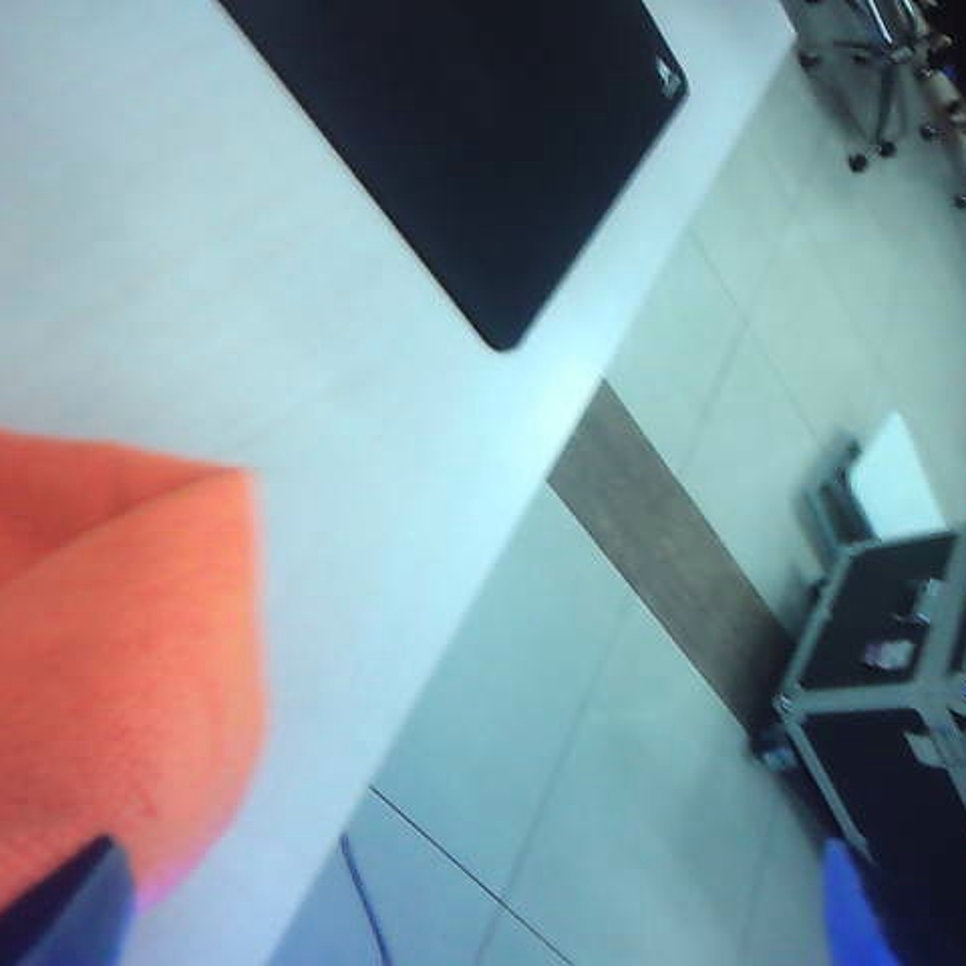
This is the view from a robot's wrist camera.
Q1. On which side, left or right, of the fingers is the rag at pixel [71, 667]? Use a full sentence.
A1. With the gripper as reference, the rag at pixel [71, 667] sits to the left.

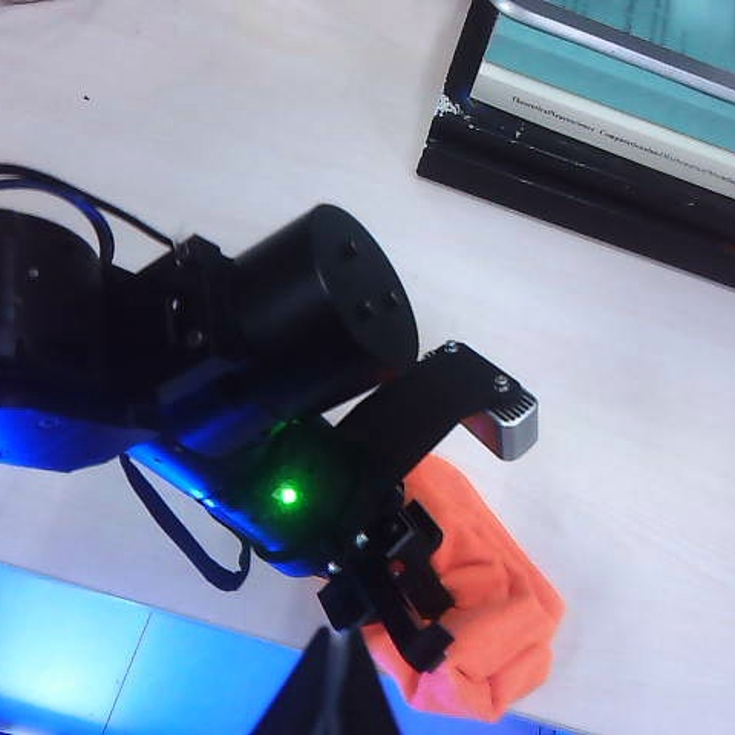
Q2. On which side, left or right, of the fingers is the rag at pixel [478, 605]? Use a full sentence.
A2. With the gripper as reference, the rag at pixel [478, 605] sits to the right.

